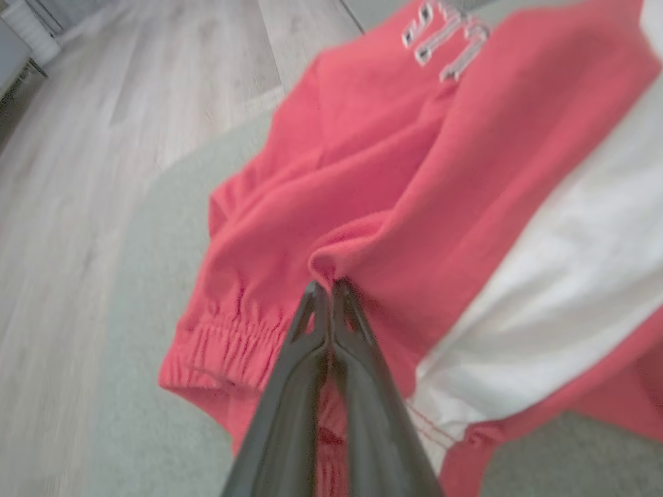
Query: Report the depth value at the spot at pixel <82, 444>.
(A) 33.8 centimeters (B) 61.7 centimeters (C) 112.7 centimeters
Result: B
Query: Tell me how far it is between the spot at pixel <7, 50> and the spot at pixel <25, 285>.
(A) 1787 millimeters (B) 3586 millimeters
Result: A
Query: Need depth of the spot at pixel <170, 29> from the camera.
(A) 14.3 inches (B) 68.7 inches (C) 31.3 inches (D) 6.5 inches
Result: B
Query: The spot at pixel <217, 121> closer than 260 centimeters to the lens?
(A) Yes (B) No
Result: A
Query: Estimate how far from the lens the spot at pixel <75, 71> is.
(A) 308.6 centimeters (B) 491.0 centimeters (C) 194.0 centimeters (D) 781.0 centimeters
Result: C
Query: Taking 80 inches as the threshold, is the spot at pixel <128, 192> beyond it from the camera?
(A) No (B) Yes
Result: A
